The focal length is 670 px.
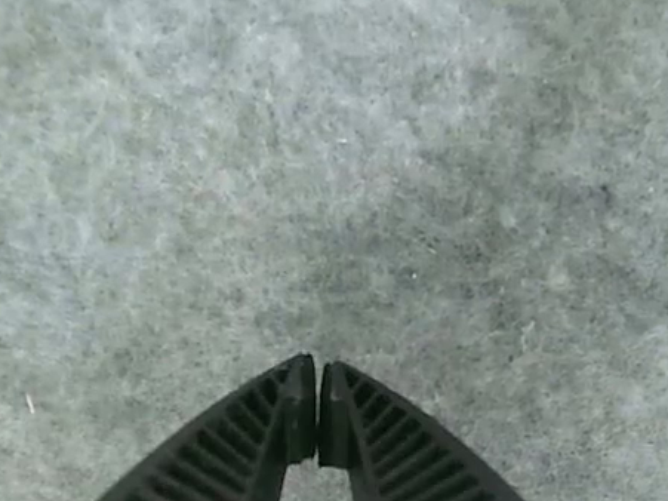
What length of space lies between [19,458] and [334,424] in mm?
71

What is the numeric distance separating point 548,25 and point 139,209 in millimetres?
96

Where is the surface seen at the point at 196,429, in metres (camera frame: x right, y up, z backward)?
(-0.022, -0.028, -0.106)

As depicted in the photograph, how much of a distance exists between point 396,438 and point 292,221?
0.182ft

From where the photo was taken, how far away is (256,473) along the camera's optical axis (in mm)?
98

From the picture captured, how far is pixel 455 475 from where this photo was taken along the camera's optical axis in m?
0.095

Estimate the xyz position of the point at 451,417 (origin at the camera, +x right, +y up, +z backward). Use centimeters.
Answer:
(2.6, -3.7, -14.7)

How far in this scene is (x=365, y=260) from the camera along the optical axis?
0.475ft

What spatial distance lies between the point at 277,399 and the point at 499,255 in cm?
6.1

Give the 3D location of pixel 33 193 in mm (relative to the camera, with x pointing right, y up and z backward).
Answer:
(-61, 12, -141)

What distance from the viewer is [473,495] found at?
0.298 ft

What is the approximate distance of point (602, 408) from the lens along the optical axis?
0.489ft

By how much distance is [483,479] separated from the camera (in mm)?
94

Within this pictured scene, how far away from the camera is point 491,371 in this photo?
0.147 meters

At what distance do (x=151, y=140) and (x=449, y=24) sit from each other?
68mm

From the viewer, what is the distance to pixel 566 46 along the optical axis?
0.479ft

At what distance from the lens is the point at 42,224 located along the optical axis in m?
0.141

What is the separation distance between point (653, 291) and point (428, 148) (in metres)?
0.061
